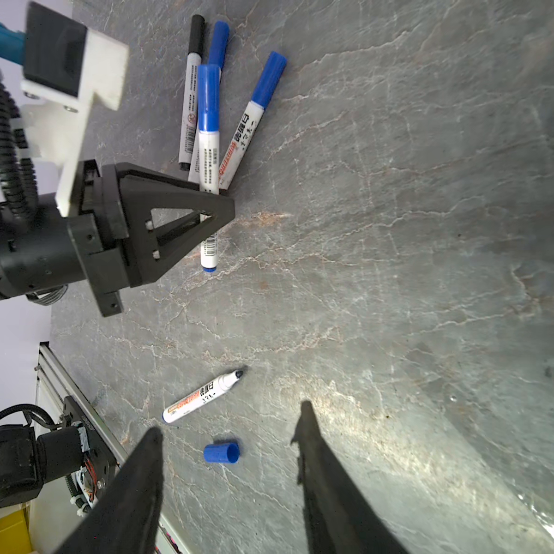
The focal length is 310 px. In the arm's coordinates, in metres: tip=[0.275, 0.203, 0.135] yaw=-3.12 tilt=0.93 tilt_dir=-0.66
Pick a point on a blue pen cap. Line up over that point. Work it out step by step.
Blue pen cap: at (221, 27)
Where the gripper would land: (382, 369)
Gap right in the picture: about -0.122 m
Gap up in the picture: about 0.260 m
Picture right, in the arm's axes = (cos(yaw), sin(yaw)) = (cos(-3.12), sin(-3.12)) = (-1.000, -0.022)
Picture up, in the arm's axes = (-sin(yaw), cos(yaw)) = (0.022, -1.000)
Move = gap right * picture right + gap up * picture up = -0.122 * (-1.000, -0.022) + 0.260 * (0.022, -1.000) = (0.128, -0.257) m
Target = tip + move = (0.275, 0.203) + (0.128, -0.257) = (0.403, -0.054) m
Length of the move = sqrt(0.128^2 + (-0.257)^2) = 0.287 m
Lined up already (within 0.02 m)? 0.287 >= 0.02, so no
